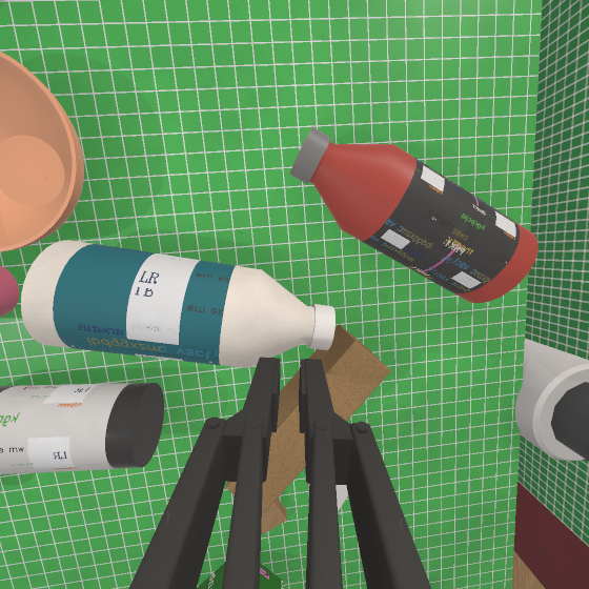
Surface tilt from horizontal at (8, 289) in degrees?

~79 degrees.

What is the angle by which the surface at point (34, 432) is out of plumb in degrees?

~64 degrees.

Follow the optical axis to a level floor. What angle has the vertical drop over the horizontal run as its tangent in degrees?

~80 degrees.

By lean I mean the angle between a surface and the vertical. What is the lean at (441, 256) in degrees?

~51 degrees.

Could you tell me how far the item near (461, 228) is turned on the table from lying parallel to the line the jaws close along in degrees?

~26 degrees.

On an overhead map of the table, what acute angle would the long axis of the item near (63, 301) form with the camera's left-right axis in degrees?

~9 degrees.

